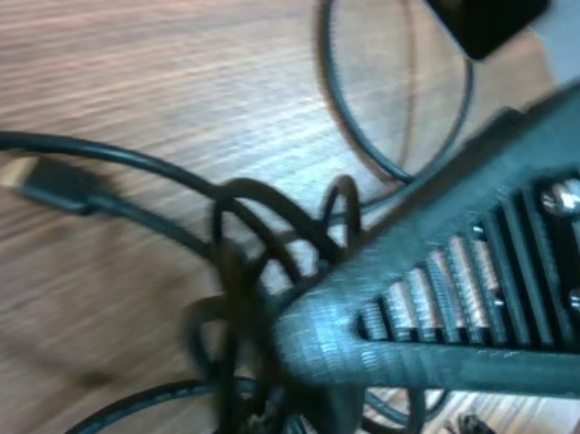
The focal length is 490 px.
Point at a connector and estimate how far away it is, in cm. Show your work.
Location: (58, 184)
Endpoints: (45, 205), (60, 162)
Size in pixels = √((60 − 45)² + (205 − 162)²) = 46 px
True size ≈ 1.5 cm
Distance from the camera = focal length × true size ÷ size in pixels = 490 × 1.5 ÷ 46 = 16.0 cm
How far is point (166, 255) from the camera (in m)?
0.19
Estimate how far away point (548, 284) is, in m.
0.10
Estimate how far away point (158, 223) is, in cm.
18.3
